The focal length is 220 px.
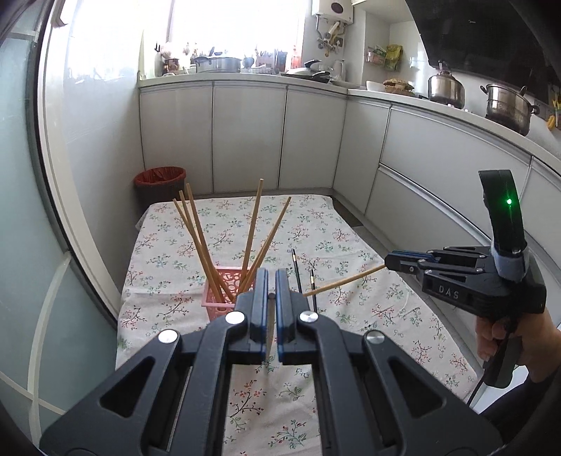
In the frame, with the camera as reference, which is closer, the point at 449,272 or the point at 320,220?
the point at 449,272

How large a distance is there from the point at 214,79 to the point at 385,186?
3.342ft

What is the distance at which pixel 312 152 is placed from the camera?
4.190 ft

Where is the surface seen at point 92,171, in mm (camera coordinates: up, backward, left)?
(150, -479, 544)

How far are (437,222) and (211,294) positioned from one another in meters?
0.857

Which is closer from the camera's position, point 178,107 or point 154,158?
point 178,107

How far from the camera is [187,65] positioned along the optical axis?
122.3 centimetres

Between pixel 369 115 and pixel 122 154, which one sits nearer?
pixel 122 154

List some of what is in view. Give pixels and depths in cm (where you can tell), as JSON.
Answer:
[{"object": "pink perforated basket", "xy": [218, 304], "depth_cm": 25.7}, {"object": "table", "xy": [316, 223], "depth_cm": 61.7}, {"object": "red-lined bin", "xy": [160, 179]}]

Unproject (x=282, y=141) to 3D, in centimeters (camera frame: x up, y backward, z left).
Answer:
(46.0, -118.7, -6.8)

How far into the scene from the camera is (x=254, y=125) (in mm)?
1094

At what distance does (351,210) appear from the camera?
131.9 centimetres

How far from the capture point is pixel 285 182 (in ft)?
4.411

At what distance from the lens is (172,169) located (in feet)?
3.356

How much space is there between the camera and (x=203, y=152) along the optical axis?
3.591ft

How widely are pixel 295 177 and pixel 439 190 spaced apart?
0.874 meters

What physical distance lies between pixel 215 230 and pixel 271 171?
0.808 meters

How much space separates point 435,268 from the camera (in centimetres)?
14.4
